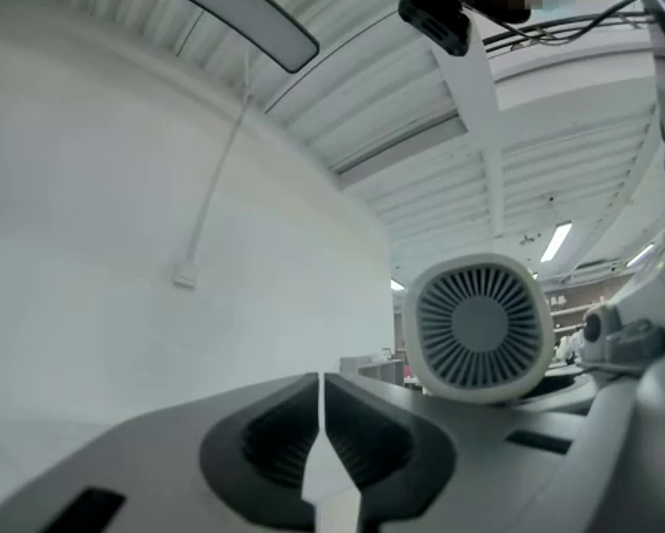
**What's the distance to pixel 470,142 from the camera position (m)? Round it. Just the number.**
1.3

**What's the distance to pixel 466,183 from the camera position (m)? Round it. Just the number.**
1.9

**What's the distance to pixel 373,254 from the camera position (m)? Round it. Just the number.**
2.1

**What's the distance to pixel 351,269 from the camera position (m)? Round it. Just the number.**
1.7

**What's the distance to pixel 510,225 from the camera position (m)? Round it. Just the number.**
2.3

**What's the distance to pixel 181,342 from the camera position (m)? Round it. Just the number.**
0.6

